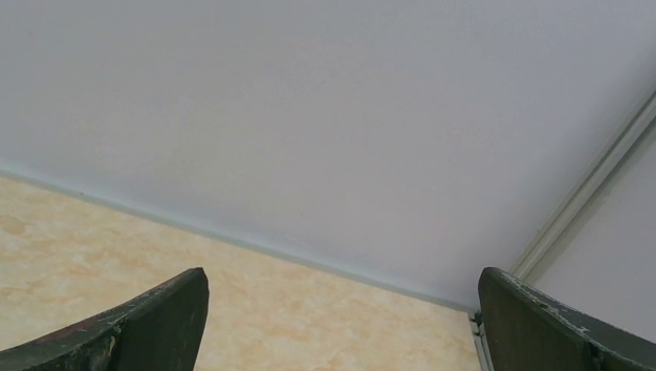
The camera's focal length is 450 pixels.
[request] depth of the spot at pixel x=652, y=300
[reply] It's about 45.9 cm away.
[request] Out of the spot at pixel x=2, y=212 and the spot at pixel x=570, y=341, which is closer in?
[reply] The spot at pixel x=570, y=341 is nearer.
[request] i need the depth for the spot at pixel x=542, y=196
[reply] It's roughly 63.6 cm from the lens.
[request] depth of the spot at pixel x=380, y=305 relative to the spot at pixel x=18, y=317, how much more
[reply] I'd say 19.2 cm.
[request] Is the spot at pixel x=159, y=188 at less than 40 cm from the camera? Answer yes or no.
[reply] No
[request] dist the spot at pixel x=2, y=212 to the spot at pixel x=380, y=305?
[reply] About 51.1 cm apart.
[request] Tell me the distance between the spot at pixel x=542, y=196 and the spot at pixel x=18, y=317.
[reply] It comes to 66.0 cm.
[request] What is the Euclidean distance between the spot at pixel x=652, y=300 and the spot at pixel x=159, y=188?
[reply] roughly 63.6 cm
